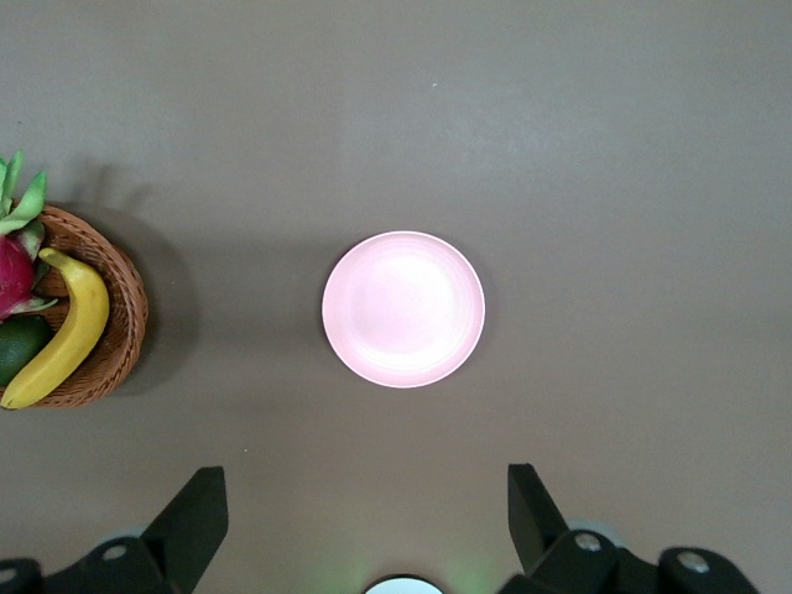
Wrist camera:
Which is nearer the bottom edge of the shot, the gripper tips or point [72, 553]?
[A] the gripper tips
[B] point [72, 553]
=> B
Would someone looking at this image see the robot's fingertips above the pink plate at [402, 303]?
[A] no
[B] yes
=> A
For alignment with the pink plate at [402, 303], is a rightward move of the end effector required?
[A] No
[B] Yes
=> B
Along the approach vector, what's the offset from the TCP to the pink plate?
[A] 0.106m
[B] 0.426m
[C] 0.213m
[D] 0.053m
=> B
